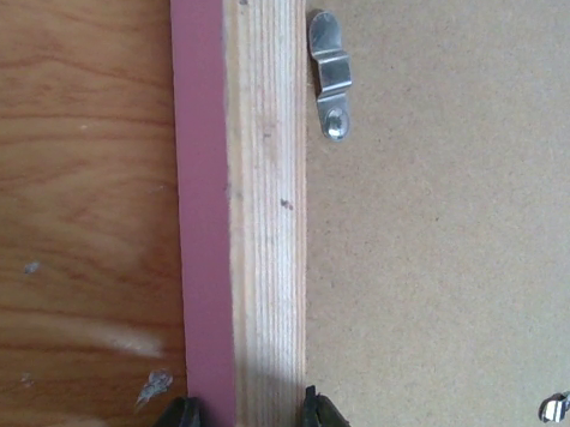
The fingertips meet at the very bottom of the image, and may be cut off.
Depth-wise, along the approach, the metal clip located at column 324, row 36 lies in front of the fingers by 0.032 meters.
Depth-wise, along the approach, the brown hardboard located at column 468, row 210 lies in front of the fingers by 0.056 meters.
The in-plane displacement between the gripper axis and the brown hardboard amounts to 0.063 meters right and 0.027 meters up.
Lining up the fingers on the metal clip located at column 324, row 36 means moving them 0.015 meters right and 0.072 meters up.
